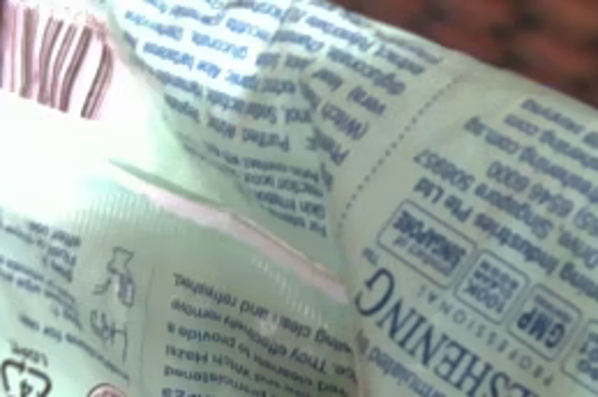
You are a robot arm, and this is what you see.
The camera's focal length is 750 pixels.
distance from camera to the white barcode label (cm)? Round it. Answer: 11
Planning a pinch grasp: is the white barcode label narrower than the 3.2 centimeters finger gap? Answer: yes
